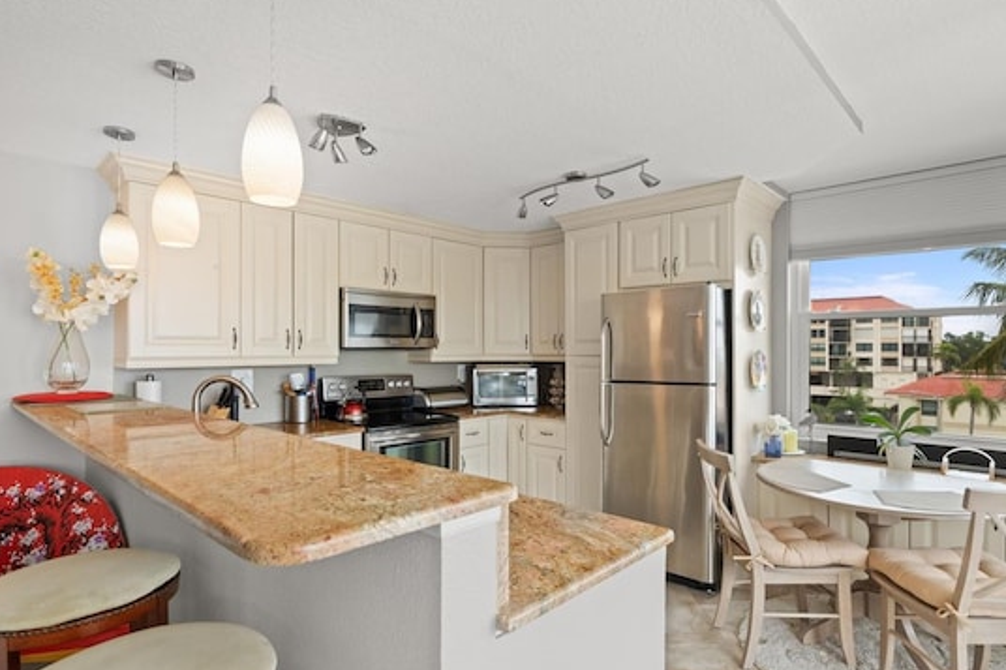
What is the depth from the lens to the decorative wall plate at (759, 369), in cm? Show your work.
Opposite edges: (758, 349), (758, 389)
True size parallel to the image plane: about 23.7 cm
Size in pixels = 389 - 349 = 40 px
Focal length: about 550 px
Distance = focal length * true size / size in pixels = 550 * 23.7 / 40 = 325.9 cm
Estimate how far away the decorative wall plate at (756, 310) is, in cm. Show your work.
Opposite edges: (756, 290), (756, 330)
True size parallel to the image plane: about 23.7 cm
Size in pixels = 330 - 290 = 40 px
Distance = focal length * true size / size in pixels = 550 * 23.7 / 40 = 325.9 cm
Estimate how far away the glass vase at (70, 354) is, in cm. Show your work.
Opposite edges: (75, 326), (58, 392)
True size parallel to the image plane: about 31.1 cm
Size in pixels = sqrt((75 - 58)^2 + (392 - 326)^2) = 68 px
Distance = focal length * true size / size in pixels = 550 * 31.1 / 68 = 251.5 cm
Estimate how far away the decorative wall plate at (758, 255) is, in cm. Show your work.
Opposite edges: (757, 233), (757, 273)
True size parallel to the image plane: about 23.5 cm
Size in pixels = 273 - 233 = 40 px
Distance = focal length * true size / size in pixels = 550 * 23.5 / 40 = 323.1 cm
